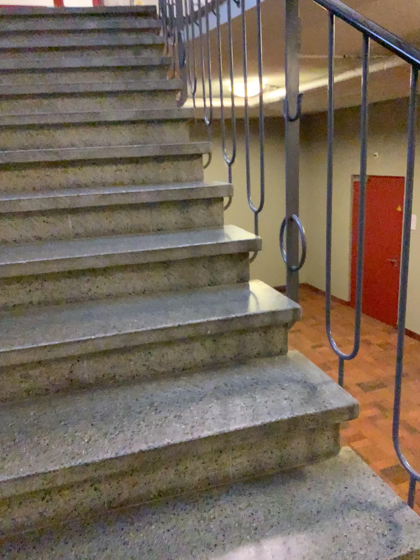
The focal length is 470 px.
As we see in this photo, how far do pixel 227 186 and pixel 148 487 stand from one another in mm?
1218

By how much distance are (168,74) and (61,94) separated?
2.19ft

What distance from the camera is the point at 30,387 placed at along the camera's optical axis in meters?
1.28

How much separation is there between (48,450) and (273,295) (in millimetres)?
822

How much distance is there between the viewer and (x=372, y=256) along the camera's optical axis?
1.13 m

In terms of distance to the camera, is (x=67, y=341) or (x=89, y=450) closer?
(x=89, y=450)

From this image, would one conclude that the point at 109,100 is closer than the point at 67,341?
No

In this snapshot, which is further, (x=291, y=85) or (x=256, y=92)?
(x=256, y=92)

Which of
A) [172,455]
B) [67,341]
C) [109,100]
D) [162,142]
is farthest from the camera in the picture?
[109,100]

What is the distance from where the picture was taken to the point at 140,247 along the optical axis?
166 centimetres

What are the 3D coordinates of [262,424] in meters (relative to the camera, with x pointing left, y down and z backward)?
(-0.13, 0.36, -1.12)

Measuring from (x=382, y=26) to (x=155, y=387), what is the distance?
260cm

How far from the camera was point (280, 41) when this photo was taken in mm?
1481

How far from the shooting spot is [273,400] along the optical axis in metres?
1.22

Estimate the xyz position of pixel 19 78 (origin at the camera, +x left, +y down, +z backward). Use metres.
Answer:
(1.07, -1.10, -2.63)

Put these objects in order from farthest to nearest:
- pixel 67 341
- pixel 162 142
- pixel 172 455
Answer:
1. pixel 162 142
2. pixel 67 341
3. pixel 172 455

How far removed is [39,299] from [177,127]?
1.21 metres

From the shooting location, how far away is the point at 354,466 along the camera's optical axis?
47.1 inches

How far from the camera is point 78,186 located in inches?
80.0

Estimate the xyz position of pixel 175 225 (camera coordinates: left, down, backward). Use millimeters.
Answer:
(137, -195, -1876)

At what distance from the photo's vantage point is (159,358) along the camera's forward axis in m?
1.37

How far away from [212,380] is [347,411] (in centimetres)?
38

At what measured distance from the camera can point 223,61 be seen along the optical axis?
1.92m
